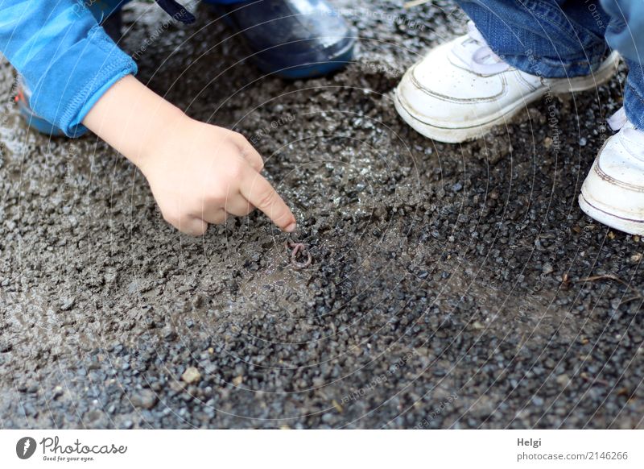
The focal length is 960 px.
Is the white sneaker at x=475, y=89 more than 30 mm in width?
Yes

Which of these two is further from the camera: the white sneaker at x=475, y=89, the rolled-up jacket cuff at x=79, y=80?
The white sneaker

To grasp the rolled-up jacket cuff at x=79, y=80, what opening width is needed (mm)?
65 mm

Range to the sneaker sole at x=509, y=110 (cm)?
71.7 cm

